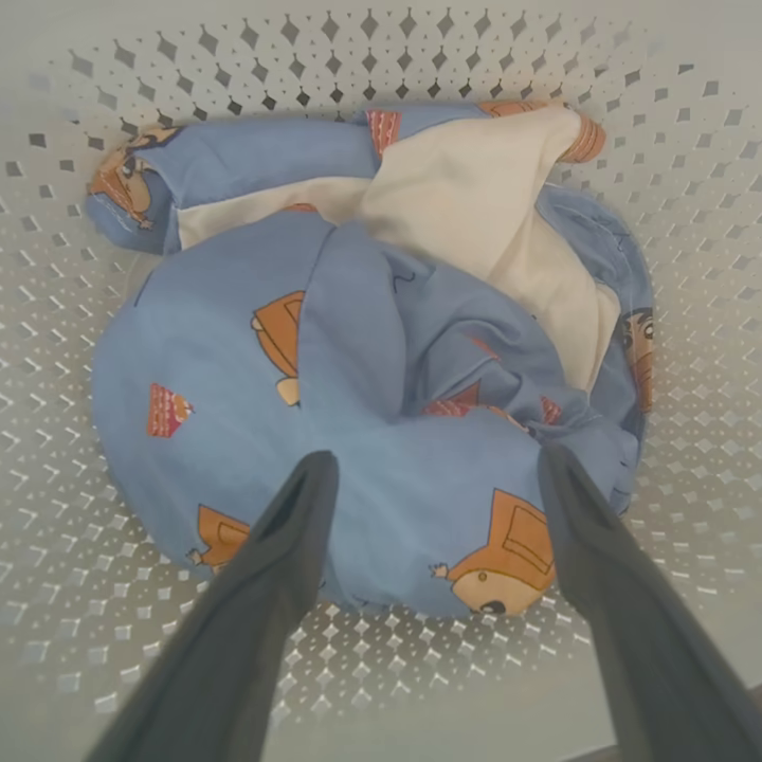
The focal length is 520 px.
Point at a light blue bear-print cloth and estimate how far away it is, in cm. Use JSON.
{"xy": [436, 395], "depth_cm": 17.0}
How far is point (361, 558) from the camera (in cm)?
15.3
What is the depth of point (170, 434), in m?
0.168
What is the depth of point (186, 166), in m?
0.180
